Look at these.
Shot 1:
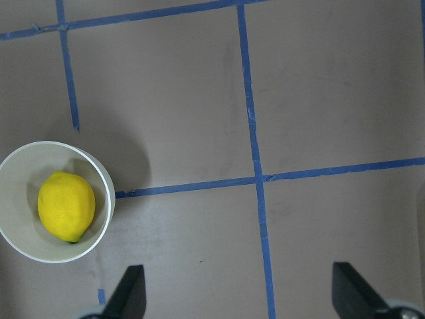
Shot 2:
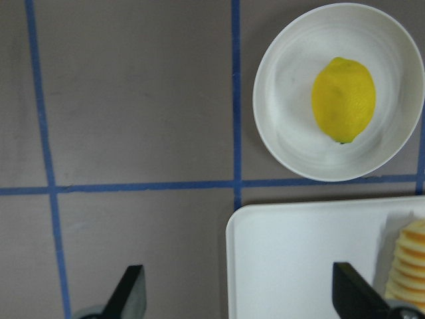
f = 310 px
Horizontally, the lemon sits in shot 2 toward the right.
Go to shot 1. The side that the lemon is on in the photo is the left.
